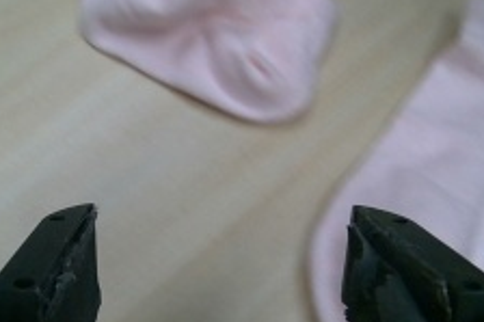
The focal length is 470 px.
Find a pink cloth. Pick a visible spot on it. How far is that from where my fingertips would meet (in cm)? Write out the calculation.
Where the fingertips would meet: at (221, 247), depth: about 11.4 cm
Pink cloth: at (217, 22), depth: about 18.4 cm
Forward = object depth - fingertip depth = 18.4 - 11.4 = 7.0 cm
Right of the fingertips: about 0.4 cm
Down from the fingertips: about -8.4 cm
Total distance = sqrt(forward^2 + right^2 + down^2) = sqrt(7.0^2 + 0.4^2 + (-8.4)^2) = 10.9 cm
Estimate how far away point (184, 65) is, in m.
0.18
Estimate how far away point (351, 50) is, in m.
0.20
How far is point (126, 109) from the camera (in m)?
0.18
